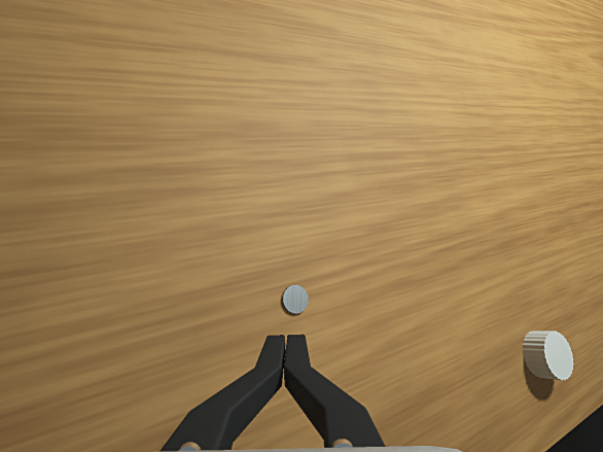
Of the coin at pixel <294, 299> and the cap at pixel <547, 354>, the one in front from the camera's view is the coin.
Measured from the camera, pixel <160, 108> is 219 mm away.
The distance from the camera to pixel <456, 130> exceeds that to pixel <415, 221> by 57 mm.
